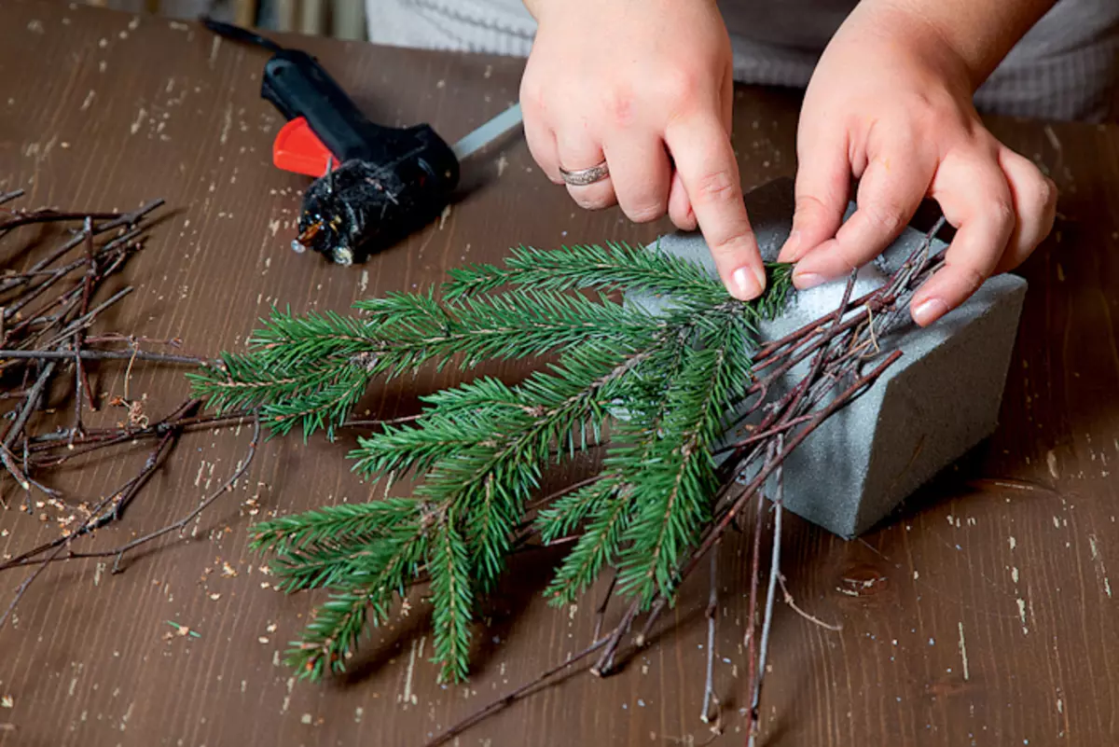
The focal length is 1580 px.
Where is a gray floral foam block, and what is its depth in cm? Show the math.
Pixel: (906, 391)
Endpoints: (772, 183), (933, 475)
Size in the image = √((933 - 772)² + (475 - 183)²) = 333 px
Physical size ≈ 13.5 cm
Depth = focal length · physical size / size in the image = 1580 · 13.5 / 333 = 64.1 cm
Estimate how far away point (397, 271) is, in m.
0.765
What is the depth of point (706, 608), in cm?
61.4
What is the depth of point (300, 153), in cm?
80.6
